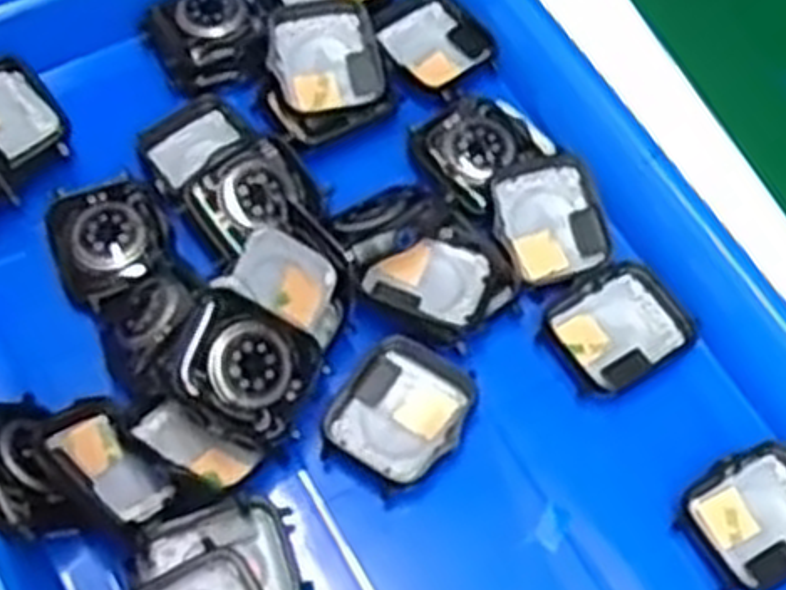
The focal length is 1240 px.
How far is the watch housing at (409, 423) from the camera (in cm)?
38.4
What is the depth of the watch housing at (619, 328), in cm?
40.9
